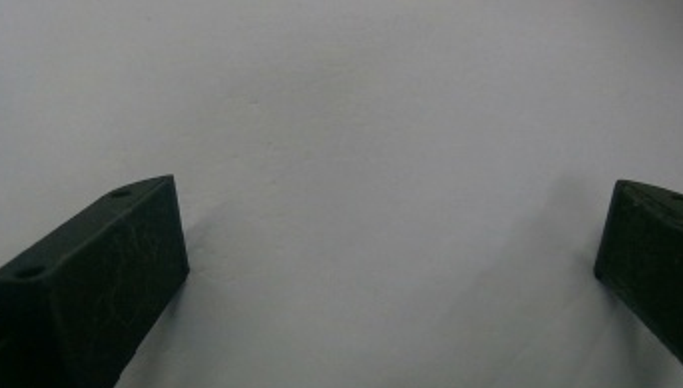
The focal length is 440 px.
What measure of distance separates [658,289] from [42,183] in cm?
13.4

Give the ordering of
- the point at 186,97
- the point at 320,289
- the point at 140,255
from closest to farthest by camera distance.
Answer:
the point at 140,255
the point at 320,289
the point at 186,97

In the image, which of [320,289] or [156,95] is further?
[156,95]

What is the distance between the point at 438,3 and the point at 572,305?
95mm

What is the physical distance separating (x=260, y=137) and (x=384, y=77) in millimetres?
38

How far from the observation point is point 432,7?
132mm

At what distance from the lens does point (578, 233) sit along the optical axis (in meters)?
0.101

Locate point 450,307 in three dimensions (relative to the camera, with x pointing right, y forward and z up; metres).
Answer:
(0.024, 0.094, -0.025)

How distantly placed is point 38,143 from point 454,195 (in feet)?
0.349

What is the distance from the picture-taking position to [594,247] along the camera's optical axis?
0.099 meters

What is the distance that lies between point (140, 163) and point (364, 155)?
56 mm

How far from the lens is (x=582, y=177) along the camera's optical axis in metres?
0.107

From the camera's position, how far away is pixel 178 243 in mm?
87

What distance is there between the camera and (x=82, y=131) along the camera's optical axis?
0.380ft

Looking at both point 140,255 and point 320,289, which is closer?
point 140,255

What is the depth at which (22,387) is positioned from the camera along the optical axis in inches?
2.28

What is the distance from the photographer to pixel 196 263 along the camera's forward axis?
0.100m

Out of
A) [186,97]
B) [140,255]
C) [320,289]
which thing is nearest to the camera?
[140,255]

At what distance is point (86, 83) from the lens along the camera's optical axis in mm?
122

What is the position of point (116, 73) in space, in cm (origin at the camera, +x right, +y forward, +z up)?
(-6.2, 12.4, 3.3)

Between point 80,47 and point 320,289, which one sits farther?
point 80,47

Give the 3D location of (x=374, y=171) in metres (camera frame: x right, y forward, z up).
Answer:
(0.008, 0.109, 0.006)

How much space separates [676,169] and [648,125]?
0.014 m
